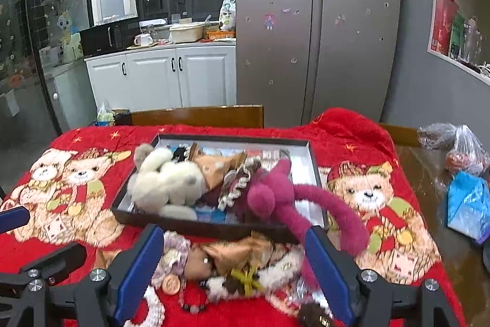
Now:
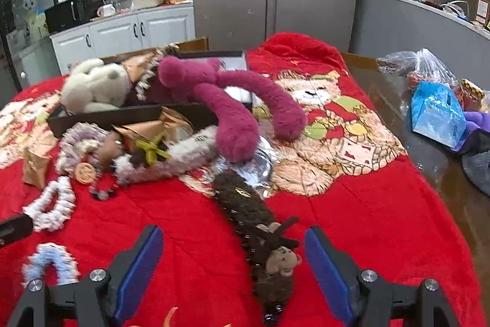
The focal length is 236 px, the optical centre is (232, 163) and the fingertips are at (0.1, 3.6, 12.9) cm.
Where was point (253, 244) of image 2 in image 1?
out of view
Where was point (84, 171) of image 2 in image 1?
[170, 283]
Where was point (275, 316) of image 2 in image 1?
out of view
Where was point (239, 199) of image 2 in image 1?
out of view
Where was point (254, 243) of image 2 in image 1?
out of view
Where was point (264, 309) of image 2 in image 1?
out of view
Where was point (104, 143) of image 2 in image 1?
[188, 256]
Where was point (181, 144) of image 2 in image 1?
[270, 273]
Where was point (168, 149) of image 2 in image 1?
[260, 278]
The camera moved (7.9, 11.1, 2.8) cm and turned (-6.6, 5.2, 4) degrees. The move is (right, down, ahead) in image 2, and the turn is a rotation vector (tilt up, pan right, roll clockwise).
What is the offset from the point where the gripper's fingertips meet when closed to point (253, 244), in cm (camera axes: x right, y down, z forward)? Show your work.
Same point in image 1: out of view, so can't triangulate
Depth by eye ≈ 15.9 cm
Right of the camera ≈ 1.5 cm
Down from the camera ≈ 5.7 cm
Offset = (right, down, depth) - fingertips = (1.5, 5.7, 15.9) - (0.1, 3.6, 12.9) = (1.4, 2.1, 3.0) cm
Would the fingertips close on that exact spot? no
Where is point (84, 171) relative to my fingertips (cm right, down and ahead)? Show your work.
Same point in image 1: (170, 283)
Lens distortion: too large to triangulate
Depth by eye ≈ 22.8 cm
Right of the camera ≈ -16.7 cm
Down from the camera ≈ 0.9 cm
Offset = (right, down, depth) - fingertips = (-16.7, 0.9, 22.8) - (0.1, 3.6, 12.9) = (-16.8, -2.7, 9.9) cm
Would the fingertips close on that exact spot? no
